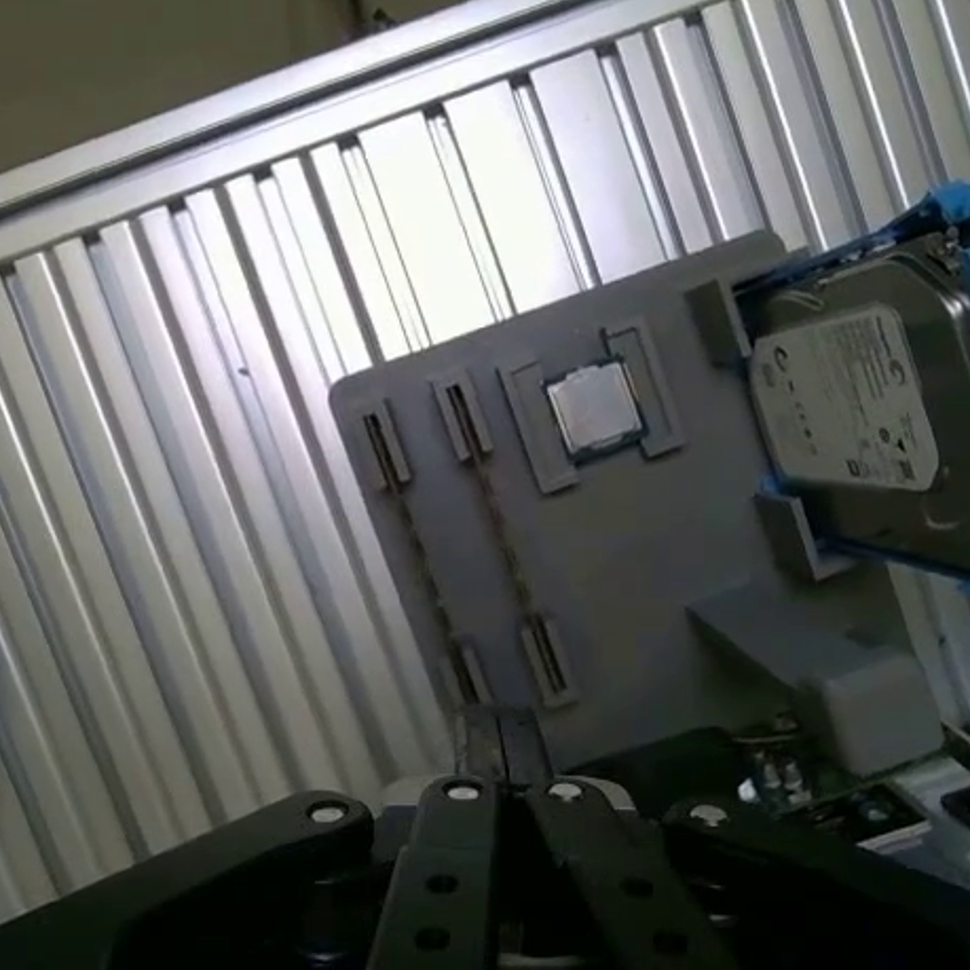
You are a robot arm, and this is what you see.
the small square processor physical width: 0.033 meters.
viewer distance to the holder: 0.364 meters.
